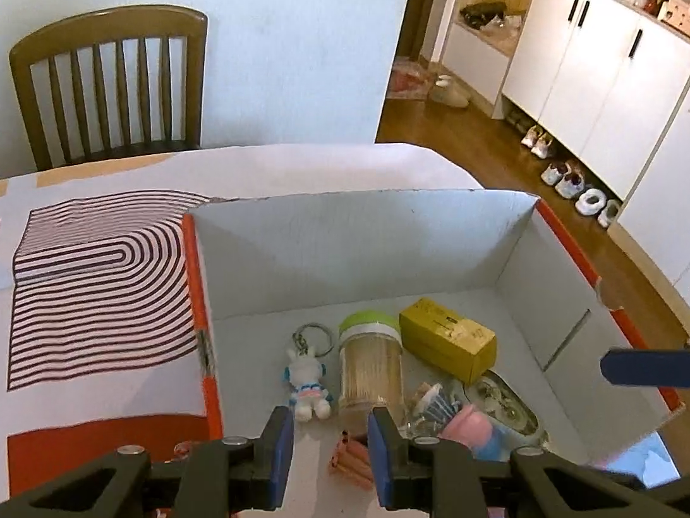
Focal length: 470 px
[request] If y coordinates were measured upward from the bottom edge of the photo, which of the white rabbit figurine or the green lid would have the larger y?
[reply] The green lid.
[request] Looking from the bottom of the picture upward, is the green lid seen later than the white rabbit figurine?
[reply] Yes.
